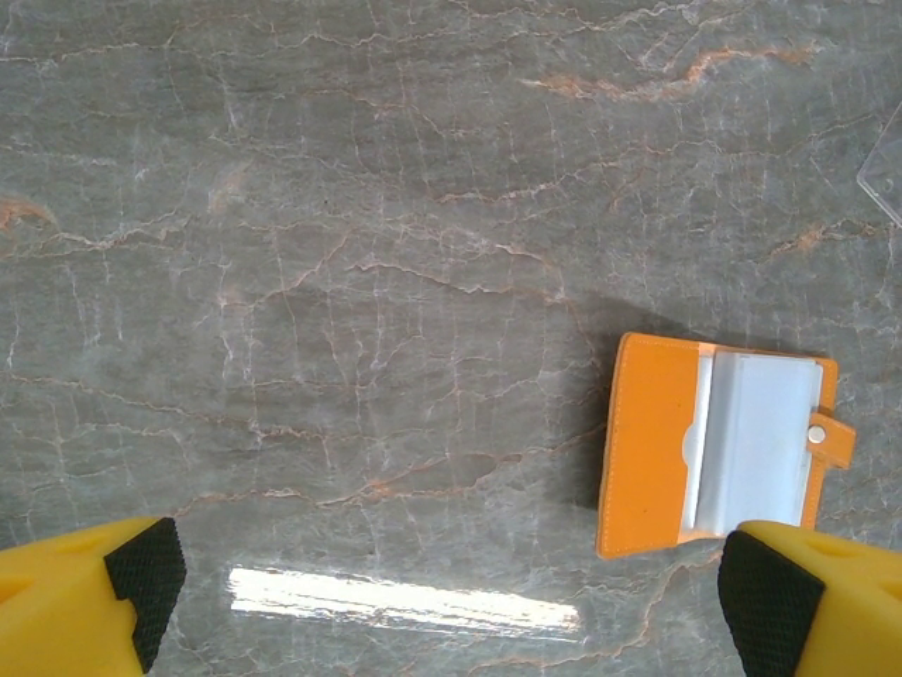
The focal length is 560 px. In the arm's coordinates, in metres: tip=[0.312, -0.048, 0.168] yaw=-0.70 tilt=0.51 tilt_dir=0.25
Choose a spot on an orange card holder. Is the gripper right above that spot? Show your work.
Orange card holder: pixel (651, 444)
Spot straight below the gripper: (343, 406)
Gap right in the picture ≈ 0.143 m
Gap up in the picture ≈ -0.024 m
Picture right, in the arm's axes = (cos(yaw), sin(yaw)) = (cos(-0.70), sin(-0.70)) = (0.765, -0.644)
Picture up, in the arm's axes = (-sin(yaw), cos(yaw)) = (0.644, 0.765)
Move = gap right × picture right + gap up × picture up = 0.143 × (0.765, -0.644) + (-0.024) × (0.644, 0.765) = (0.094, -0.110) m
Goal = tip + move = (0.312, -0.048) + (0.094, -0.110) = (0.406, -0.158) m
Length of the move = √(0.094² + (-0.110)²) = 0.145 m
Lined up (within 0.02 m)? 0.145 ≥ 0.02, so no
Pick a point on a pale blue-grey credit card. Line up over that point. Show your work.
Pale blue-grey credit card: pixel (761, 437)
Spot straight below the gripper: (343, 406)
Gap right in the picture ≈ 0.214 m
Gap up in the picture ≈ -0.028 m
Picture right, in the arm's axes = (cos(yaw), sin(yaw)) = (cos(-0.70), sin(-0.70)) = (0.765, -0.644)
Picture up, in the arm's axes = (-sin(yaw), cos(yaw)) = (0.644, 0.765)
Move = gap right × picture right + gap up × picture up = 0.214 × (0.765, -0.644) + (-0.028) × (0.644, 0.765) = (0.146, -0.159) m
Goal = tip + move = (0.312, -0.048) + (0.146, -0.159) = (0.458, -0.207) m
Length of the move = √(0.146² + (-0.159)²) = 0.216 m
Lined up before moving (within 0.02 m)? 0.216 ≥ 0.02, so no
